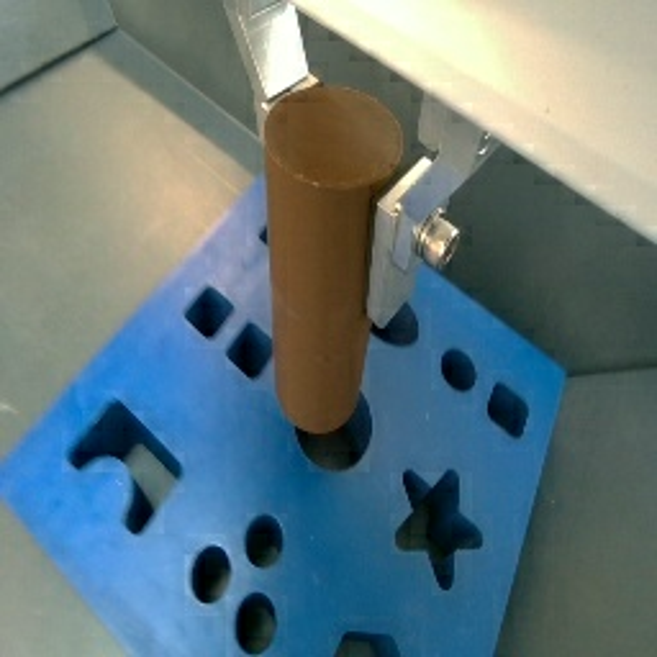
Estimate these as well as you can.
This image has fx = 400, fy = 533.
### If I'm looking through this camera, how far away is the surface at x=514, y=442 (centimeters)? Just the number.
22.9

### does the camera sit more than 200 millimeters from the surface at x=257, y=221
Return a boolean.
True

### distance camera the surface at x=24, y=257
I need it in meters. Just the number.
0.300

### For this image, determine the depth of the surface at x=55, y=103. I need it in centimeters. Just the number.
37.2

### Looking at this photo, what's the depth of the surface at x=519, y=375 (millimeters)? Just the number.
247

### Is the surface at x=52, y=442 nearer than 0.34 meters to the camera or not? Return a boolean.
True

